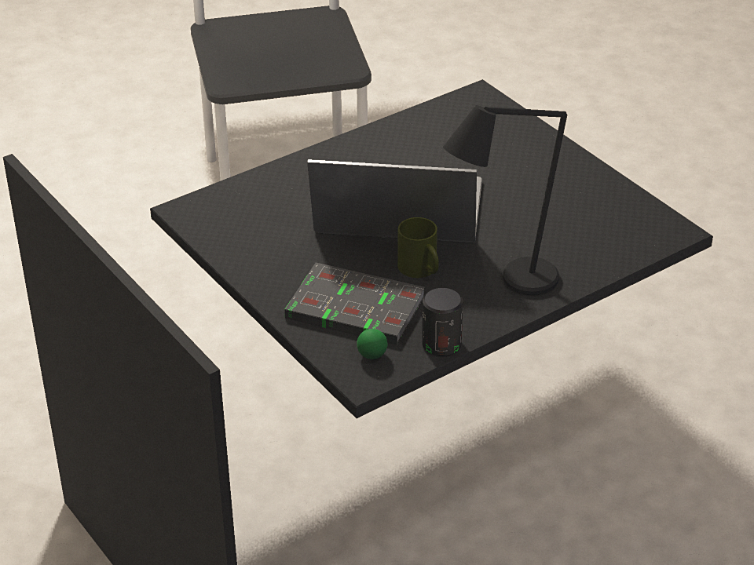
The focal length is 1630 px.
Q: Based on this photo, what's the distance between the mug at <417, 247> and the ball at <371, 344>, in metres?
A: 0.27 meters
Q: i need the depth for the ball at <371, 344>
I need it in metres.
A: 2.99 meters
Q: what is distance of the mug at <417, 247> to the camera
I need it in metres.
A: 3.17 meters
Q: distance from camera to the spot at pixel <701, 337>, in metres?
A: 4.17 meters
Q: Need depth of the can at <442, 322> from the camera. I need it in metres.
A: 2.97 meters
